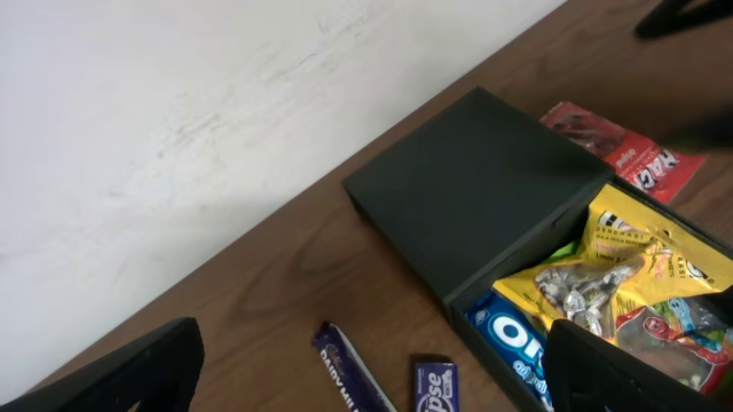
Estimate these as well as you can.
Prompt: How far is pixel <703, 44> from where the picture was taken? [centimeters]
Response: 49.1 centimeters.

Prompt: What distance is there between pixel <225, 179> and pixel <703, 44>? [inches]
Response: 25.9 inches.

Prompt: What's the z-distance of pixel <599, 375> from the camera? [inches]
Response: 2.8 inches.

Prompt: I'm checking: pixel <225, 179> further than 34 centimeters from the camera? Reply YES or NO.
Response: YES.

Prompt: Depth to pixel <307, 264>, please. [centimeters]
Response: 45.9 centimeters.

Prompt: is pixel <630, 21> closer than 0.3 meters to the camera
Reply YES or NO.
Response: NO.

